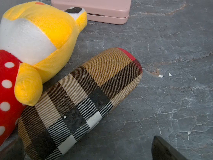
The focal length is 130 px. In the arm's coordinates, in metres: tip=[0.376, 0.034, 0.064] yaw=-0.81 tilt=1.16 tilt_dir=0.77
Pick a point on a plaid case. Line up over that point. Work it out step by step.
Plaid case: pixel (79, 103)
Spot straight below the gripper: (89, 157)
Gap right in the picture: about -0.009 m
Gap up in the picture: about 0.040 m
Picture right, in the arm's axes = (cos(yaw), sin(yaw)) = (cos(-0.81), sin(-0.81)) = (0.689, -0.724)
Picture up, in the arm's axes = (-sin(yaw), cos(yaw)) = (0.724, 0.689)
Move = gap right * picture right + gap up * picture up = -0.009 * (0.689, -0.724) + 0.040 * (0.724, 0.689) = (0.023, 0.034) m
New position = tip + move = (0.376, 0.034) + (0.023, 0.034) = (0.399, 0.068) m
Distance to move = sqrt(0.023^2 + 0.034^2) = 0.041 m
Lined up to begin with (within 0.02 m)? 0.041 >= 0.02, so no
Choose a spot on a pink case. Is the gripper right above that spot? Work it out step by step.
Pink case: pixel (91, 4)
Spot straight below the gripper: (89, 157)
Gap right in the picture: about 0.009 m
Gap up in the picture: about 0.230 m
Picture right, in the arm's axes = (cos(yaw), sin(yaw)) = (cos(-0.81), sin(-0.81)) = (0.689, -0.724)
Picture up, in the arm's axes = (-sin(yaw), cos(yaw)) = (0.724, 0.689)
Move = gap right * picture right + gap up * picture up = 0.009 * (0.689, -0.724) + 0.230 * (0.724, 0.689) = (0.173, 0.152) m
New position = tip + move = (0.376, 0.034) + (0.173, 0.152) = (0.549, 0.186) m
Distance to move = sqrt(0.173^2 + 0.152^2) = 0.230 m
Lined up (within 0.02 m)? 0.230 >= 0.02, so no
